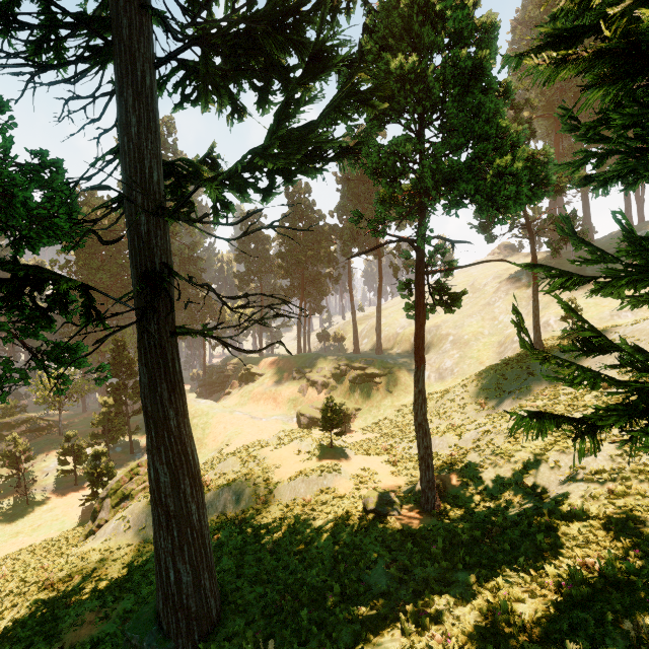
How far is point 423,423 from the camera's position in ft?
46.1

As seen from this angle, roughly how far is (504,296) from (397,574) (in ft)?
156

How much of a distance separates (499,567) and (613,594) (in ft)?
9.64

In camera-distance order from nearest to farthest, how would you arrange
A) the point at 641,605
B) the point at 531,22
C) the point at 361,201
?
the point at 641,605
the point at 361,201
the point at 531,22

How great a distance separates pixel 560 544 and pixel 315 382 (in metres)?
38.7

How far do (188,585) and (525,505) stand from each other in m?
12.4

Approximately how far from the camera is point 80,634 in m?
12.5

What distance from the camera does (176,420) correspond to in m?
11.2

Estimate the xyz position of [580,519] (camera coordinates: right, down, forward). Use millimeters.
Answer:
(7977, 6081, 10109)

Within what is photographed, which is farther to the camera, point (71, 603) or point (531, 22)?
point (531, 22)

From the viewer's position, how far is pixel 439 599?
8.46 metres

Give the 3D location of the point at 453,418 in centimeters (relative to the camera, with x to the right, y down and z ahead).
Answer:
(1118, 811, 2806)

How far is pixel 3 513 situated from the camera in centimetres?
3209

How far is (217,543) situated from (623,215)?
769 inches

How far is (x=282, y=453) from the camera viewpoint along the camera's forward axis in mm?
22750

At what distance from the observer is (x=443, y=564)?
1004 cm

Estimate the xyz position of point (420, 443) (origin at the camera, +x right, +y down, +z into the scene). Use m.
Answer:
(4.14, 5.15, 14.03)

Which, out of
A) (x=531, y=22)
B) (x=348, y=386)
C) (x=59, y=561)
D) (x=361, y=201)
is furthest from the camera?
(x=531, y=22)

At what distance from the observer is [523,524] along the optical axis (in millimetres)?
10617

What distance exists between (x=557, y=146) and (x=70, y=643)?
75561mm

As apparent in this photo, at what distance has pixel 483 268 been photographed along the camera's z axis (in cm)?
7050

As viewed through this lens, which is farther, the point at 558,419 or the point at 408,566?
the point at 408,566

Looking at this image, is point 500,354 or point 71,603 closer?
point 71,603
